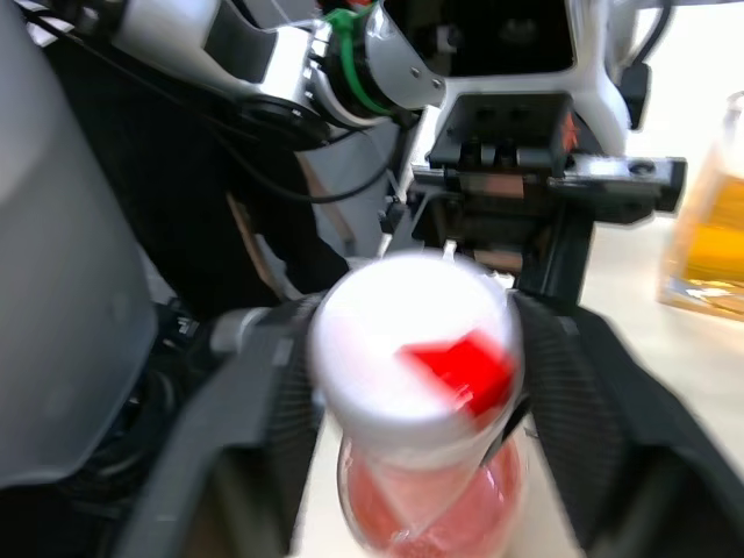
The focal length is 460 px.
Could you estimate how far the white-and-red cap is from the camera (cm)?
8.0 cm.
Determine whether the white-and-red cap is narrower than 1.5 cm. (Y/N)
N.
